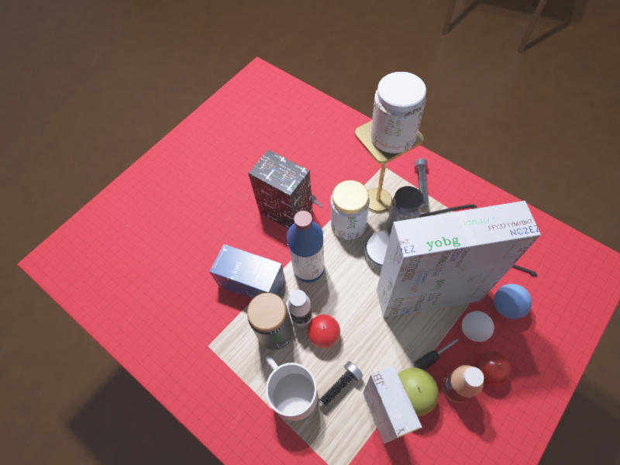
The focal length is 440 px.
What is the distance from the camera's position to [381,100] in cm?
69.6

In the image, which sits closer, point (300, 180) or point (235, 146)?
point (300, 180)

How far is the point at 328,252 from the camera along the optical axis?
3.120 feet

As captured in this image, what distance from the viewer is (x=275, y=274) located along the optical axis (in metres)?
0.846

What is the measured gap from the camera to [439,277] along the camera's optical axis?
2.374 feet

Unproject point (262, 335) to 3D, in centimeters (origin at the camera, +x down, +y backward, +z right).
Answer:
(17.9, -76.5, -8.3)

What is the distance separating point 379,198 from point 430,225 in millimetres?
351

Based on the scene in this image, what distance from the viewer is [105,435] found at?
1.444m

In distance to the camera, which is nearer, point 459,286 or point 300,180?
point 459,286

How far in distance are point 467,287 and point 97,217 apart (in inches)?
32.10

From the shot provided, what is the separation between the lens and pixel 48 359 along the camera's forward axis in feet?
5.151

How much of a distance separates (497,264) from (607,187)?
1.435 meters

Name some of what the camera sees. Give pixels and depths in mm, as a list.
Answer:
- jar (270, 321): 744 mm
- bolt (342, 383): 800 mm
- box (452, 256): 652 mm
- bottle (300, 308): 799 mm

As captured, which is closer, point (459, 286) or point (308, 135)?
point (459, 286)

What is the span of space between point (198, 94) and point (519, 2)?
5.783ft

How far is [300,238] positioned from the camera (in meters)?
0.774

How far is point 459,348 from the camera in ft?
2.771

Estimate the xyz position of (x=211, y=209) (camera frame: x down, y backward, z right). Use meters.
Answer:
(-0.052, -1.014, -0.225)
